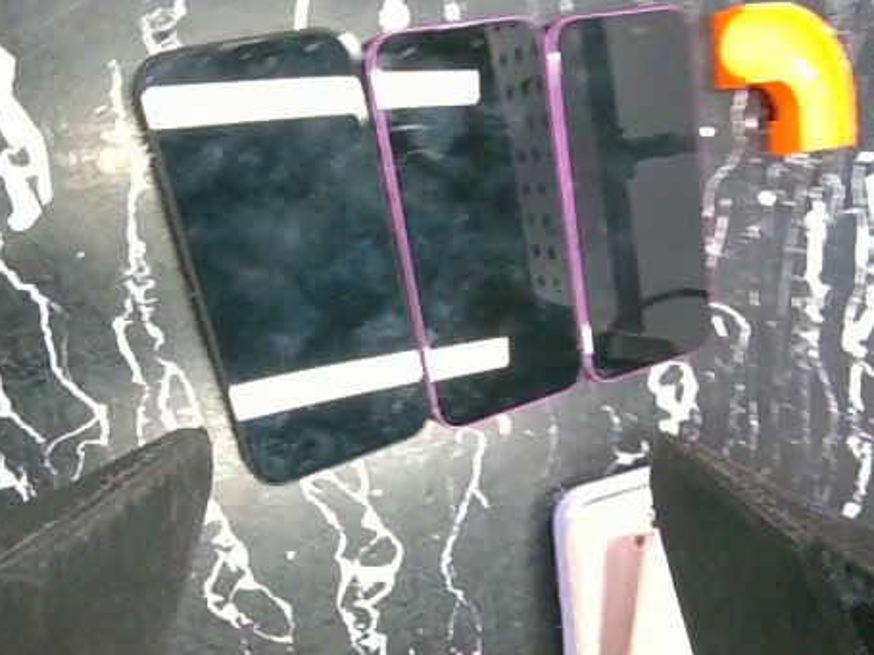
[request] What's the sideways correction so the jaws line up with the pink phone case at (554, 87)?
A: 1.8 inches left
B: 1.8 inches right
[reply] B
[request] What's the sideways correction so the jaws line up with the thin black phone at (258, 131)?
A: 2.2 inches left
B: 2.2 inches right
[reply] A
[request] The thin black phone at (258, 131) — how far ahead of the fingertips along the approach axis?
A: 5.0 inches
B: 10.4 inches
[reply] A
